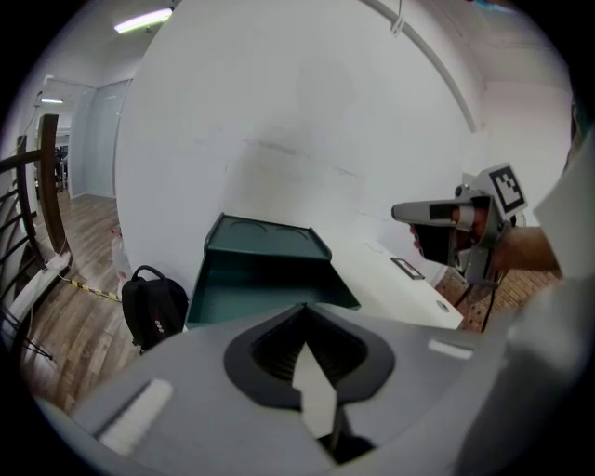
How far back from the lens is pixel (257, 234)? -> 28.8 cm
camera distance: pixel (289, 231) less than pixel (301, 161)? Write 1 for yes and 0 for no. -> 1
Order pixel (202, 223) and pixel (317, 122) by distance to the camera: which is closest? -> Pixel (317, 122)
depth of pixel (296, 297) -> 25.1 cm
